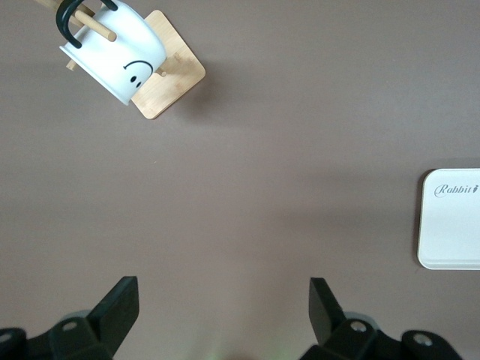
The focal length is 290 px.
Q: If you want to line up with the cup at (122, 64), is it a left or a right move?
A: left
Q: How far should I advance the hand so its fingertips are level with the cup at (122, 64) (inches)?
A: roughly 6.9 in
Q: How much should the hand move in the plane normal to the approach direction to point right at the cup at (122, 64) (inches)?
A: left 4.9 in / up 7.1 in
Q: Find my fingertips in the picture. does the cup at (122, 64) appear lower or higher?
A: higher
